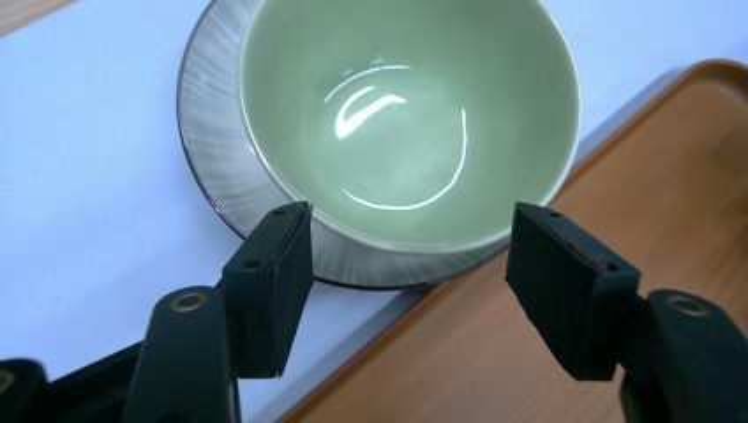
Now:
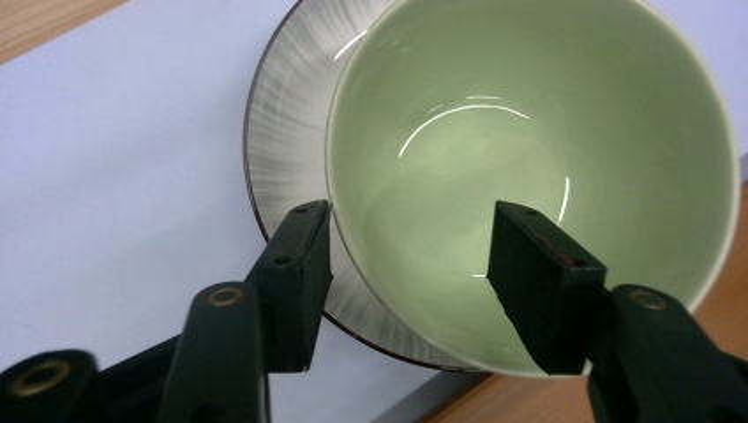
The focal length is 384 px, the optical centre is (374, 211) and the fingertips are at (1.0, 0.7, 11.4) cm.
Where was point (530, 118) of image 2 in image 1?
[431, 76]
